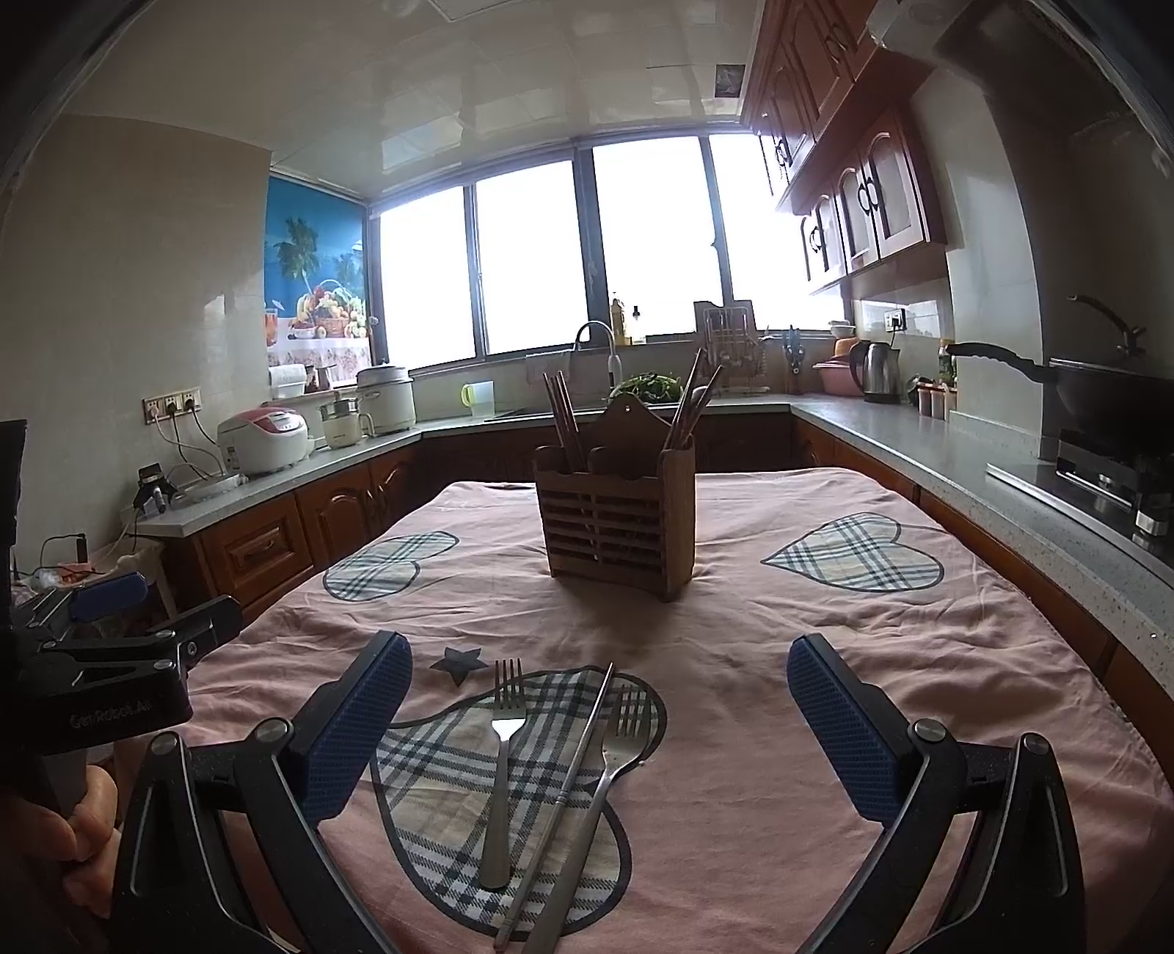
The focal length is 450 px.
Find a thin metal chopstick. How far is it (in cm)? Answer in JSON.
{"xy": [568, 783], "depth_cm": 21.8}
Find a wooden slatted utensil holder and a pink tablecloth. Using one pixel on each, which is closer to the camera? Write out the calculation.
Wooden slatted utensil holder: pixel (616, 531), depth ≈ 42.4 cm
Pink tablecloth: pixel (916, 660), depth ≈ 24.3 cm
Comparison: 24.3 < 42.4
Closer: pink tablecloth
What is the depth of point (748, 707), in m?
0.259
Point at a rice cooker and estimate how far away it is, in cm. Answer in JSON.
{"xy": [265, 439], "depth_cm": 113.9}
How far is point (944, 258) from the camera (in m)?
0.816
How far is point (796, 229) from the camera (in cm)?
174.6
